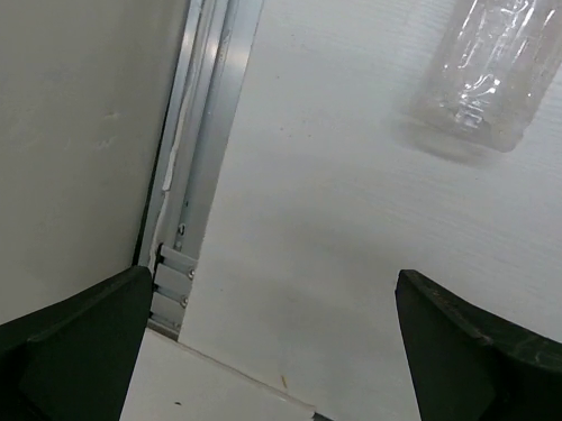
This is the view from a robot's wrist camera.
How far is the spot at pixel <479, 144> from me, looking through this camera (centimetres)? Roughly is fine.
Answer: 28 centimetres
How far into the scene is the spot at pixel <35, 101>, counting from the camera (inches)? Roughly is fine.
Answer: 11 inches
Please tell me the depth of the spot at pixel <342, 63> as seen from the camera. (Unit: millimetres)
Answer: 300 millimetres
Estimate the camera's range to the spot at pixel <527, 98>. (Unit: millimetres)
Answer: 266 millimetres
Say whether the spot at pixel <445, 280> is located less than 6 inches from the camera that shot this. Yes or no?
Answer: No
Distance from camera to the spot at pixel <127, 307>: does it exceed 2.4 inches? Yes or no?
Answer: Yes
